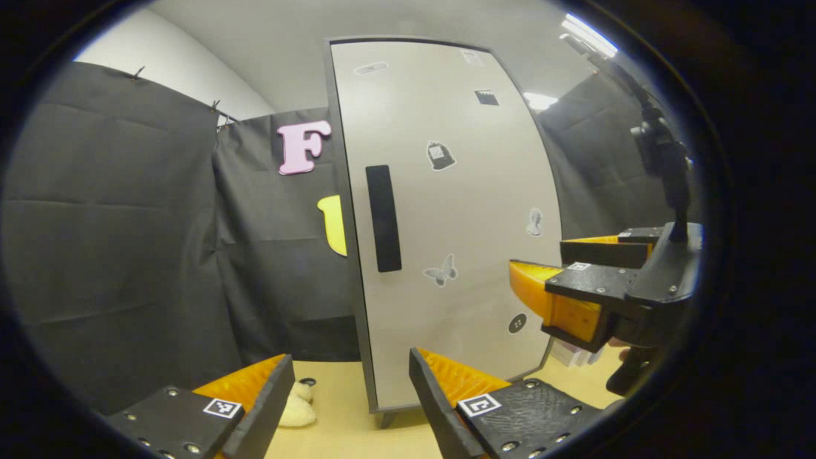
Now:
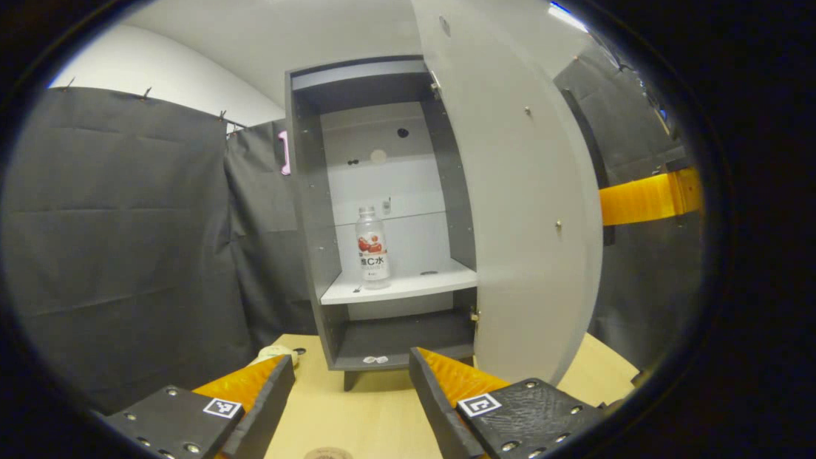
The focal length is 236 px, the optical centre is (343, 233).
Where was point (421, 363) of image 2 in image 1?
on the gripper
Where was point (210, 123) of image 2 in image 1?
[201, 113]
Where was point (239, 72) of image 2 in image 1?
[233, 67]
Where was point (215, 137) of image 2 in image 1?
[204, 128]
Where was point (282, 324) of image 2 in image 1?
[277, 347]
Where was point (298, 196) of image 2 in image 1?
[350, 189]
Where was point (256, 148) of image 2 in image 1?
[251, 143]
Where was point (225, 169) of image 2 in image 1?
[213, 165]
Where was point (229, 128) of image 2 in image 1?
[221, 120]
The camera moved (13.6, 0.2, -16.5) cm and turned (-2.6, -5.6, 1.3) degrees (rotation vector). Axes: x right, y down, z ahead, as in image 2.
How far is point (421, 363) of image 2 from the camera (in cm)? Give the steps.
Same point in image 1: it moves with the camera, so can't triangulate
Depth ≈ 11.4 cm
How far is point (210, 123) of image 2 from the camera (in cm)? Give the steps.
Same point in image 1: (201, 113)
Lens distortion: too large to triangulate
Depth ≈ 119.9 cm
